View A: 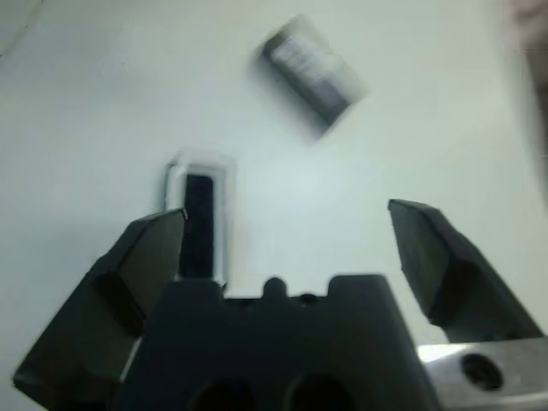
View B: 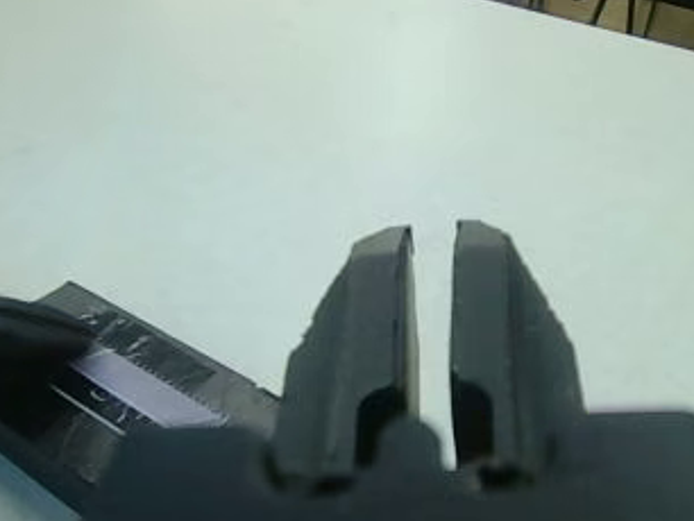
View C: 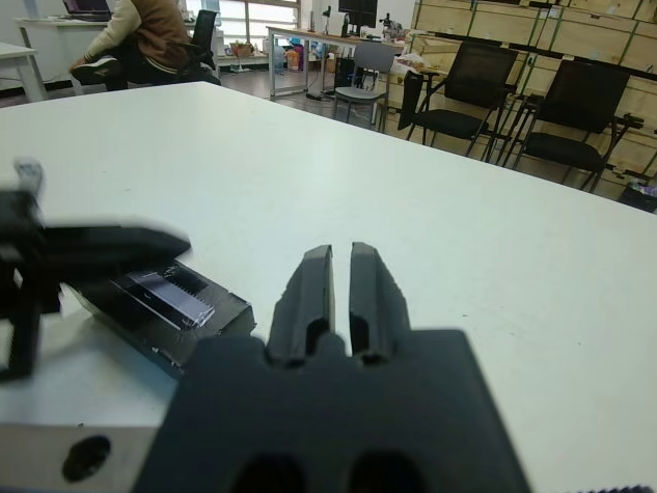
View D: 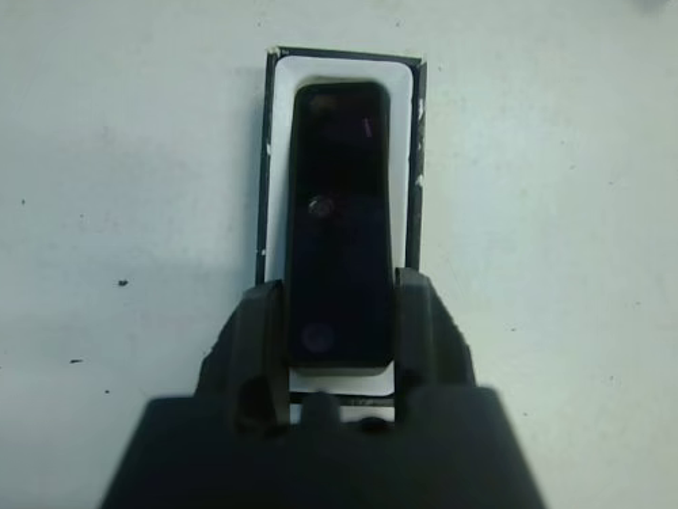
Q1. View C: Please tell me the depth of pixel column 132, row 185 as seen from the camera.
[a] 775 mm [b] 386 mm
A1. b

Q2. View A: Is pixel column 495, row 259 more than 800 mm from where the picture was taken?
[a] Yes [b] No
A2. b

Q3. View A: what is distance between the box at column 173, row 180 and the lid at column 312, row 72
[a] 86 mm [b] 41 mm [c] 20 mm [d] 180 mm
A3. d

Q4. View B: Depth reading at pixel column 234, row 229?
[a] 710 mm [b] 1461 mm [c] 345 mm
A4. c

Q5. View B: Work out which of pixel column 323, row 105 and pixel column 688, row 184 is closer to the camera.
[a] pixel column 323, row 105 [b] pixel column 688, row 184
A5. b

